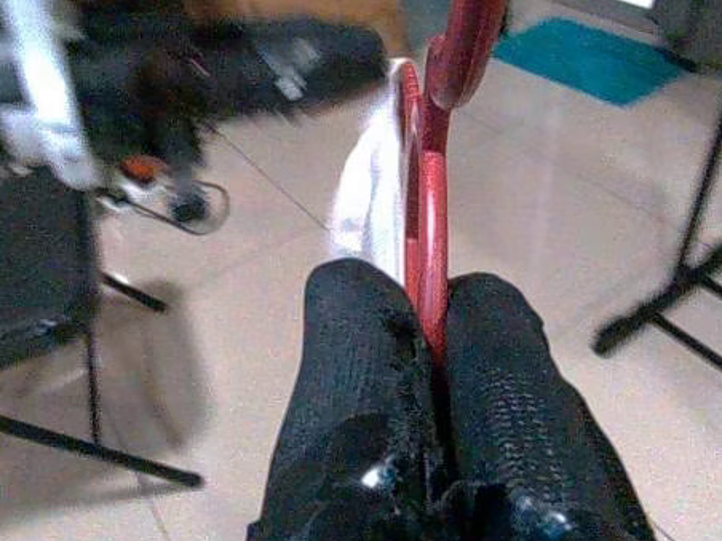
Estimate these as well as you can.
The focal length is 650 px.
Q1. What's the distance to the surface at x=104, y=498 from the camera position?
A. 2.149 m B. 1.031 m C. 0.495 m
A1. B.

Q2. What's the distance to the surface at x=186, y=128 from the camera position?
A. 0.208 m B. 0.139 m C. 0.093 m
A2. A.

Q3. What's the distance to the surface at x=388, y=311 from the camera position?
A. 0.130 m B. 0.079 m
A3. B.

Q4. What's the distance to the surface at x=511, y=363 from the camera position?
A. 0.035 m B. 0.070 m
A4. B.

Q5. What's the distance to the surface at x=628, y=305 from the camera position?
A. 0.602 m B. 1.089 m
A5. B.

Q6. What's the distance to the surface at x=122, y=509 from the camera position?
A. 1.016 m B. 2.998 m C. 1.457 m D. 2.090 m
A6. A.

